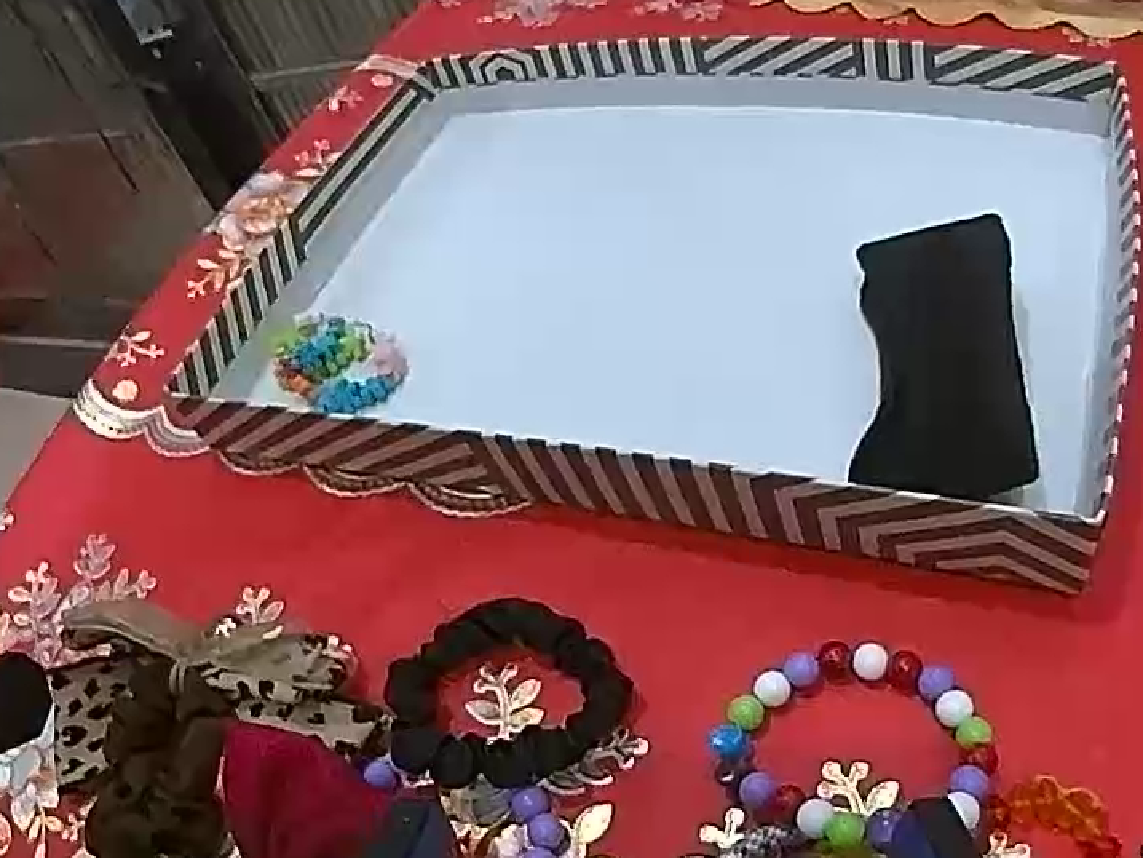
The true width of the black scrunchie is 2.6 inches.
